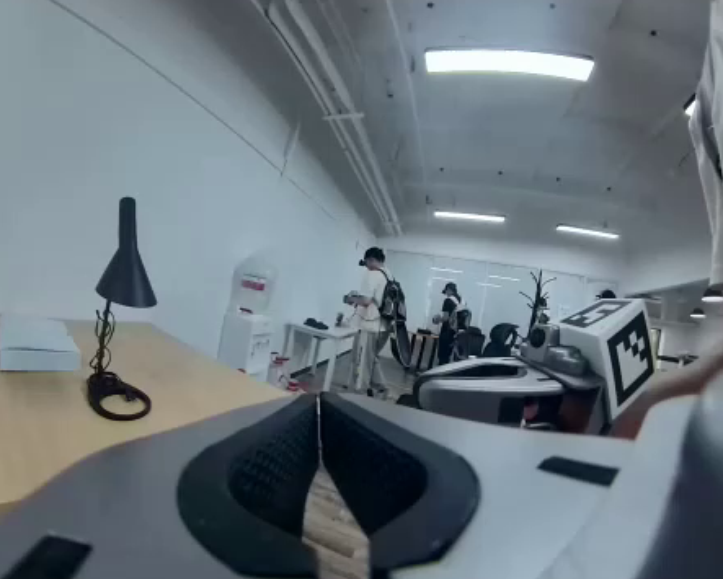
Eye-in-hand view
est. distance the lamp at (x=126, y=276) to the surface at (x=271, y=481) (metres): 0.6
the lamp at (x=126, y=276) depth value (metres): 0.4
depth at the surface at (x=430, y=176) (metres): 4.6
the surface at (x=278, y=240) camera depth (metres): 2.1
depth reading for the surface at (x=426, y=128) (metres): 3.3
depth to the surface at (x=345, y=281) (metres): 4.1
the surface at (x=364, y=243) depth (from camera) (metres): 4.8
